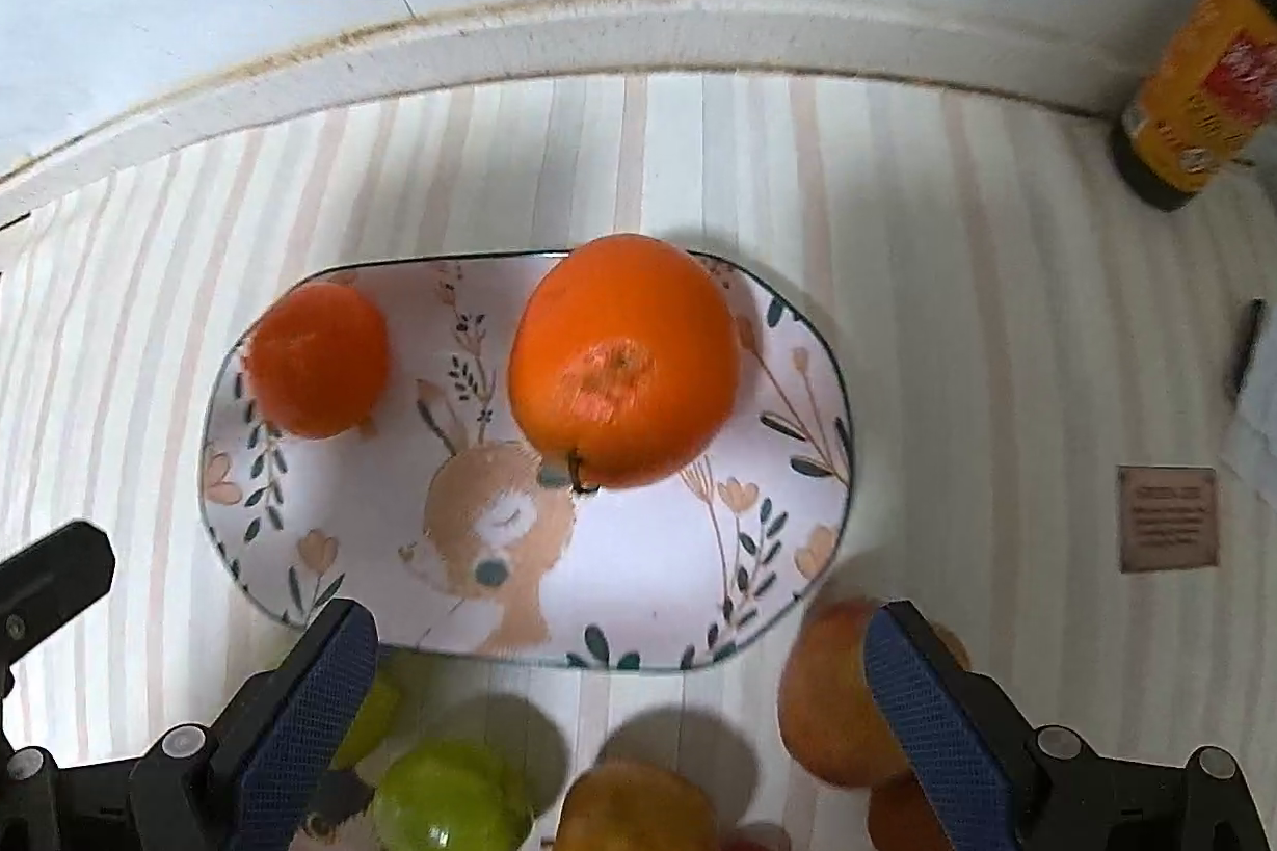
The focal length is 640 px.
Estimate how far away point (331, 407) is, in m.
0.233
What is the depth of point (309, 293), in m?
0.232
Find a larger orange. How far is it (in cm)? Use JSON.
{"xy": [622, 373], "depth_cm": 18.2}
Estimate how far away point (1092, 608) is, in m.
0.216
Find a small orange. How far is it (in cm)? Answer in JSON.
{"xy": [318, 373], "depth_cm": 22.5}
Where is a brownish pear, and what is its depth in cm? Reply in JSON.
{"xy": [631, 844], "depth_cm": 17.2}
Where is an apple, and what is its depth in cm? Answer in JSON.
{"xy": [830, 709], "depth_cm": 17.7}
